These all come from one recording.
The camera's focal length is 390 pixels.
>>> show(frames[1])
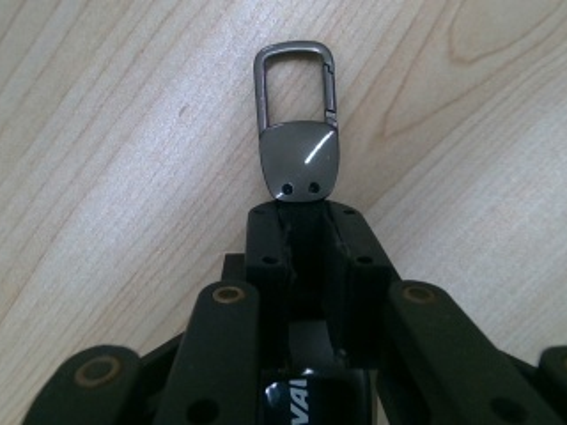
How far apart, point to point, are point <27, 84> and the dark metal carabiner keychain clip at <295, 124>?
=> roughly 8 centimeters
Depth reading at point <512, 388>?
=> roughly 5 centimeters
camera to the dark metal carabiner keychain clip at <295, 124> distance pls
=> roughly 9 centimeters
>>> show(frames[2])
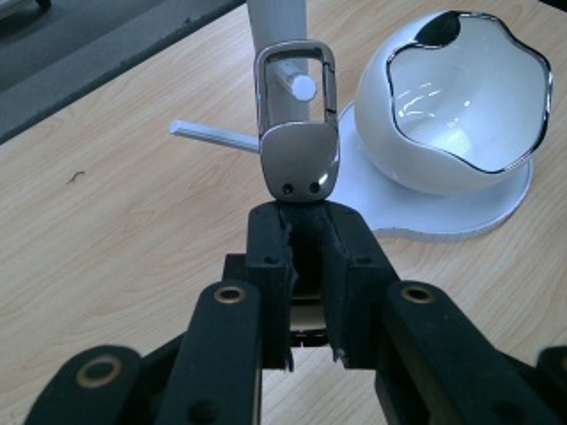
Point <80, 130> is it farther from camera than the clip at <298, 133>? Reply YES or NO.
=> YES
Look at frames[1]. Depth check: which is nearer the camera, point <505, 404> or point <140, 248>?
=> point <505, 404>
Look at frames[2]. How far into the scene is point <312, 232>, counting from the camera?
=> roughly 11 centimeters
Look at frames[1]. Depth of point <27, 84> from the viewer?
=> roughly 11 centimeters
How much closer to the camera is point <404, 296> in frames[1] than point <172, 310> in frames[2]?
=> 22 centimeters
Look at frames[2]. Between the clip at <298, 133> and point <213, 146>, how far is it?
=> roughly 28 centimeters
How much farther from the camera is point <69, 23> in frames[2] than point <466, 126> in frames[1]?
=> 142 centimeters
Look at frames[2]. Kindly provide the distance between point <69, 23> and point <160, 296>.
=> roughly 169 centimeters
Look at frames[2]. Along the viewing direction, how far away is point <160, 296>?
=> roughly 30 centimeters
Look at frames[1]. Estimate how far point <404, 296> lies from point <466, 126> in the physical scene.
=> roughly 6 centimeters
